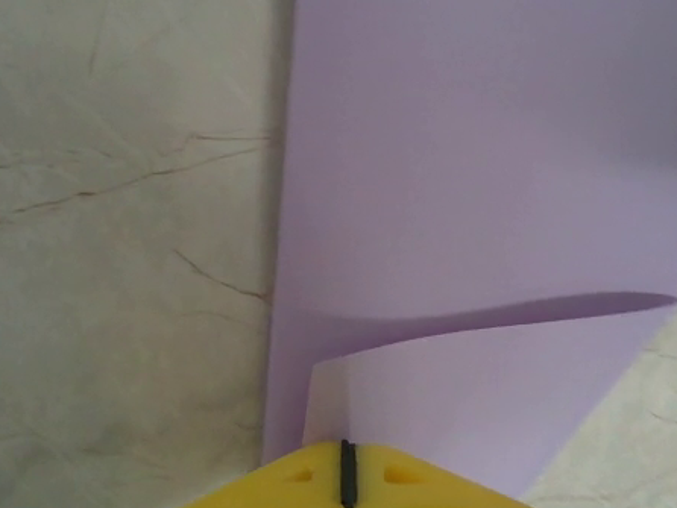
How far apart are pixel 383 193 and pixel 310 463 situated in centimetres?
4.5

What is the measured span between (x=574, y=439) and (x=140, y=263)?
10.1 centimetres

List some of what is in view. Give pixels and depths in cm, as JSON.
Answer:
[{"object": "folded paper", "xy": [506, 116], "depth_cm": 10.8}]

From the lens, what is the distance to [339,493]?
74 mm

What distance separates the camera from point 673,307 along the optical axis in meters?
0.137

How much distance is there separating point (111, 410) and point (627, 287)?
0.107 metres

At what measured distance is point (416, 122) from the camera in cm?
10.1

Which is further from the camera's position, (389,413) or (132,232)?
(389,413)

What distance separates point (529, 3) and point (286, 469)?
8.8 centimetres

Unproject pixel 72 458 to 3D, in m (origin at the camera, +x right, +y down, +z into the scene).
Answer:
(-0.040, 0.031, 0.089)

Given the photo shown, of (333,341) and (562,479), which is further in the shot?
(562,479)

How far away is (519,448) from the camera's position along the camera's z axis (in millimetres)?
125

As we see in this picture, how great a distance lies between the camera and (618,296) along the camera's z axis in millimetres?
129

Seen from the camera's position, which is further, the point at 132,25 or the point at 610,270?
the point at 610,270

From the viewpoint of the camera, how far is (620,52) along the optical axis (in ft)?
0.382

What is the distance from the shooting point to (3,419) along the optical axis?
0.084m

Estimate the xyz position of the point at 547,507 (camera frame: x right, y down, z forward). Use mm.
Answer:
(47, 57, 132)

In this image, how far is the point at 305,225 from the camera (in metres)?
0.097
